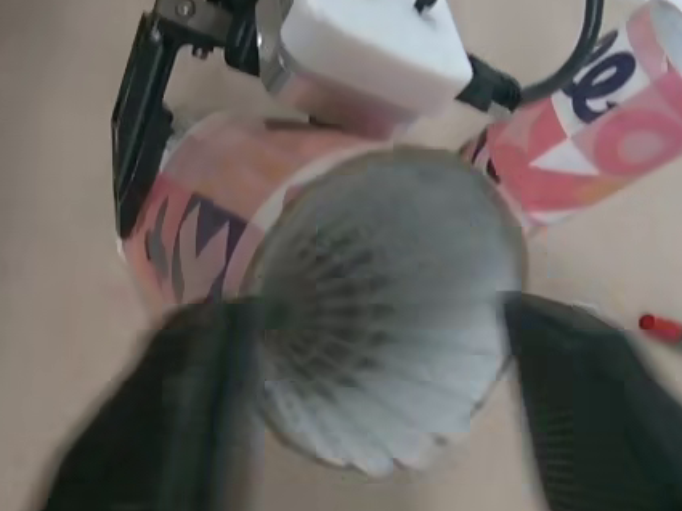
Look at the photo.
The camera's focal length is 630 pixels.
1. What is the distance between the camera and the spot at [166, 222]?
Close to 0.175 m.
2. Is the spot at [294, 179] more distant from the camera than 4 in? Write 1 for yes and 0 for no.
1
